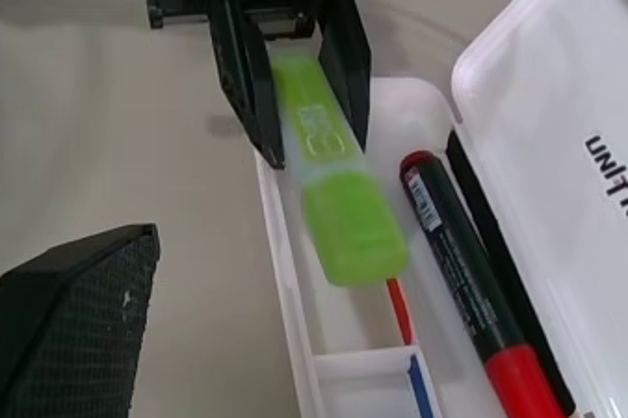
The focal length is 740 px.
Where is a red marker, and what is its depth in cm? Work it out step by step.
Pixel: (482, 301)
Opposite edges: (459, 314), (502, 292)
Apparent size = sqrt((502 - 459)**2 + (314 - 292)**2) = 48 px
Real size ~ 1.8 cm
Distance = focal length * real size / apparent size = 740 * 1.8 / 48 = 27.8 cm
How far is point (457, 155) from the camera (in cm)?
32.1
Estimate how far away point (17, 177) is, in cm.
29.0
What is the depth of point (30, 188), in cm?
28.8
